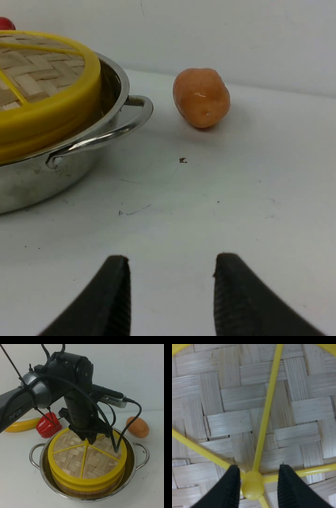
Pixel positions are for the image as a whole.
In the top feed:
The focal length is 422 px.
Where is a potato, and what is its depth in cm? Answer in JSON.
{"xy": [202, 97], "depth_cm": 41.1}
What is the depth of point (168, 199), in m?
0.360
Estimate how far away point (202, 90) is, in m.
0.409
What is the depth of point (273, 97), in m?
0.503
